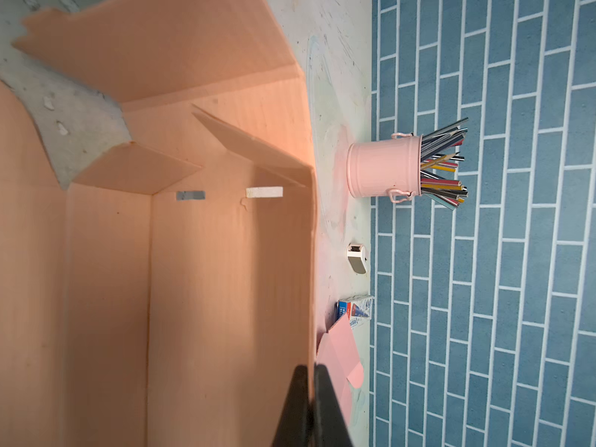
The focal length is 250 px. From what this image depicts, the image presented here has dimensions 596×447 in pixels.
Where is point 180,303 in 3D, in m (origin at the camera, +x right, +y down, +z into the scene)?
(-0.068, 0.044, 0.148)

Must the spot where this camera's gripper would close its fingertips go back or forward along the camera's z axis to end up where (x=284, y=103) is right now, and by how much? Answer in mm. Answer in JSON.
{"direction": "forward", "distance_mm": 28}

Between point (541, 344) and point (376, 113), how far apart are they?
0.57 meters

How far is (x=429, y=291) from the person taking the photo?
0.57 metres

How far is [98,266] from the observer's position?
13.2 centimetres

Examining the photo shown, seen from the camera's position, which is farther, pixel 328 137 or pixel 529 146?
pixel 529 146

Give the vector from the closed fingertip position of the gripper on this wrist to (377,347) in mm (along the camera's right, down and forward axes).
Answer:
(209, 253, 554)

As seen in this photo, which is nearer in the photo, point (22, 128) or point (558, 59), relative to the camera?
point (22, 128)

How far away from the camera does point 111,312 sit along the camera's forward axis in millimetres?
135

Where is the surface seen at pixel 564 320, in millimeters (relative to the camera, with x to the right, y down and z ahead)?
(510, 173, 454)

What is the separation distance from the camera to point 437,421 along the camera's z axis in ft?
1.91

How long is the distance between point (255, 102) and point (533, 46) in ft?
2.01

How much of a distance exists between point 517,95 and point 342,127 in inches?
13.92

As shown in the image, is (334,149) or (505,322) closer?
(334,149)

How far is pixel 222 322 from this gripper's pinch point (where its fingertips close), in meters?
0.06

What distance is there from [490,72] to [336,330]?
546mm

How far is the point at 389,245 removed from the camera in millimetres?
613

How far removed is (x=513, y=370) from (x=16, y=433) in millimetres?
723

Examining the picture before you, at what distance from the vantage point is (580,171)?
434 mm

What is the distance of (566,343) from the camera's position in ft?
1.49

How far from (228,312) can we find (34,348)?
0.261 ft

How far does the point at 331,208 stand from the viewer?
38.7cm

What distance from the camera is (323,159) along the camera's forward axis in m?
0.36

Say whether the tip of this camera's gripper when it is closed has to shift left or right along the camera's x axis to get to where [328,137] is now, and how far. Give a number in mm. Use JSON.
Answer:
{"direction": "right", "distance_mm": 44}

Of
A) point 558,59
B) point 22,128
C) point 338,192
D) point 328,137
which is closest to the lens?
point 22,128

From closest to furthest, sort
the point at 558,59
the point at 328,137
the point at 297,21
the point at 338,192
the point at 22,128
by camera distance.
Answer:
the point at 22,128 → the point at 297,21 → the point at 328,137 → the point at 338,192 → the point at 558,59

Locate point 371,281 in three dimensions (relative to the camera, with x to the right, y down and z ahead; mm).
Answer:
(192, 142, 644)
